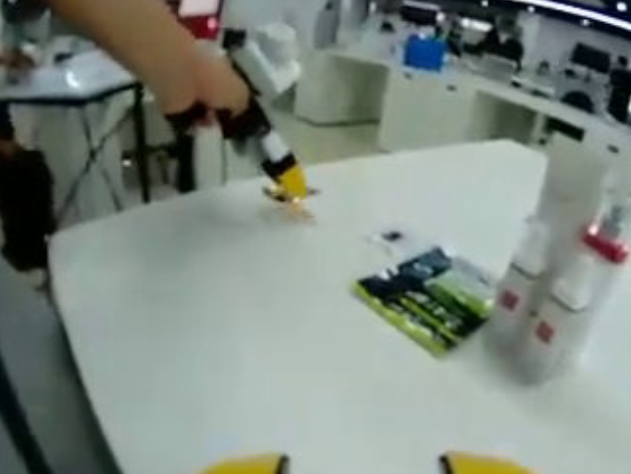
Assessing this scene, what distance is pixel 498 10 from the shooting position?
4.76m

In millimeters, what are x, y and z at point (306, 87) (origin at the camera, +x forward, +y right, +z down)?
(3648, -106, -1394)

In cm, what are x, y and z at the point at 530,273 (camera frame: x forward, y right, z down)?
(28.5, 16.4, 2.6)

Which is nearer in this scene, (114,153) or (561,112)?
(114,153)

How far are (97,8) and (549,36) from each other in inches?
236.12

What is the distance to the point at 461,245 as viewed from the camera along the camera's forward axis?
0.49 meters

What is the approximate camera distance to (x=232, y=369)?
0.961 ft

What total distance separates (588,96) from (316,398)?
3519 millimetres

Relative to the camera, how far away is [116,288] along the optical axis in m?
0.37

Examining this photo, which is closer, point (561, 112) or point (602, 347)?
point (602, 347)

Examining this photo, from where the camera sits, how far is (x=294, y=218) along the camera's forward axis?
0.52m

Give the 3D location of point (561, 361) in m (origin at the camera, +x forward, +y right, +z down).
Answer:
(0.277, 0.197, 0.098)

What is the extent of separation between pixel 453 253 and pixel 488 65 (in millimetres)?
4332

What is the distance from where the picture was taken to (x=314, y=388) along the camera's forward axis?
0.925 feet

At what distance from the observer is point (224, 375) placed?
0.29m

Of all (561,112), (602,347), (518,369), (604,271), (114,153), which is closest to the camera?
(604,271)

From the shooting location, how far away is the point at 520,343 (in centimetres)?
30.0

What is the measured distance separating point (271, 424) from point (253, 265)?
19.2cm

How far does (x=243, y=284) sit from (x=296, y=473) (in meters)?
0.20

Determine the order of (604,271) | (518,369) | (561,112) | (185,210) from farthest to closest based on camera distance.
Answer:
(561,112)
(185,210)
(518,369)
(604,271)

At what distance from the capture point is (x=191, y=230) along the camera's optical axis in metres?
0.47

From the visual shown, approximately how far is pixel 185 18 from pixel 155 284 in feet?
1.47
